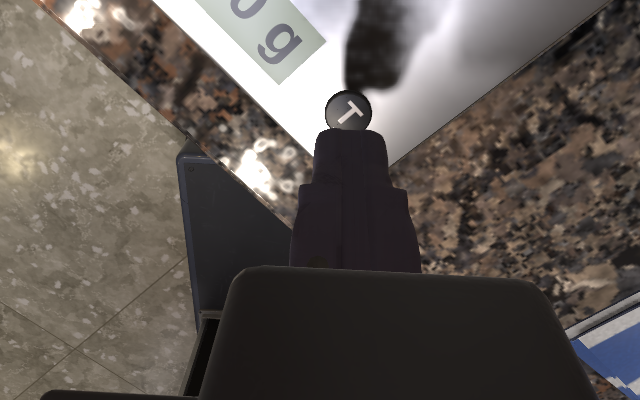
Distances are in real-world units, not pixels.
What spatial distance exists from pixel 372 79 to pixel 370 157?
0.172 feet

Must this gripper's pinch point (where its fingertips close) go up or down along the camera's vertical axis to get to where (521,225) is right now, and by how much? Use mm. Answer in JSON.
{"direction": "down", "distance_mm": 27}

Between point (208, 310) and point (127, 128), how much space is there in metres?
0.47

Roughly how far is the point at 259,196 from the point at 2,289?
157.1cm

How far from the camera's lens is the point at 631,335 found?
264 millimetres

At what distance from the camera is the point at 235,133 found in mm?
219

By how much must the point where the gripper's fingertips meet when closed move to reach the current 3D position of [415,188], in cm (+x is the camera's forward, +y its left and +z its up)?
(6.2, -3.3, -1.0)

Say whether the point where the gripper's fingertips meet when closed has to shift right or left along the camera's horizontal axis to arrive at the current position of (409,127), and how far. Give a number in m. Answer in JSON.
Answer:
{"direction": "right", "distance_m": 0.025}

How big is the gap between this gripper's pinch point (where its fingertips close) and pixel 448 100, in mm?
49

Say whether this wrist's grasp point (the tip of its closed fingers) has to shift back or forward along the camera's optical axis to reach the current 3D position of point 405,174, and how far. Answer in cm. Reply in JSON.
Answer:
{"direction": "forward", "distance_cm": 5.9}

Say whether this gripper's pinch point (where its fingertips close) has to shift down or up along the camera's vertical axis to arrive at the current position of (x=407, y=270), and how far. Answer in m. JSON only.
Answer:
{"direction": "down", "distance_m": 0.029}

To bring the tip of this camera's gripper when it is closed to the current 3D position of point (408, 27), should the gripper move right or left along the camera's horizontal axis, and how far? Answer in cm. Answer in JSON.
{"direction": "right", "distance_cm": 2.1}

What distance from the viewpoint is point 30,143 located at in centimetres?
124.6

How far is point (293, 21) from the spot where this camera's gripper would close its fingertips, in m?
0.05

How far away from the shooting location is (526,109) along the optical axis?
0.21 metres

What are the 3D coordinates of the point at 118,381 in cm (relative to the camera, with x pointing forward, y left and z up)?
(169.0, 66.3, -59.7)

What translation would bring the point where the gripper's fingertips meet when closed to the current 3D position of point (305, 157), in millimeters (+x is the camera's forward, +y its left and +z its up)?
(56, 16, 3)

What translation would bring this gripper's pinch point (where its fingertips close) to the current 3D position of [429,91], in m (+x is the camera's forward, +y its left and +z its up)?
(0.020, -0.031, 0.024)

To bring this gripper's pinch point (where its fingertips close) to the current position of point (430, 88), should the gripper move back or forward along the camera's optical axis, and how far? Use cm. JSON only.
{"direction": "forward", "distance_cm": 2.0}

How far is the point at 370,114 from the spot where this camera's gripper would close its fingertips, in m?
0.03
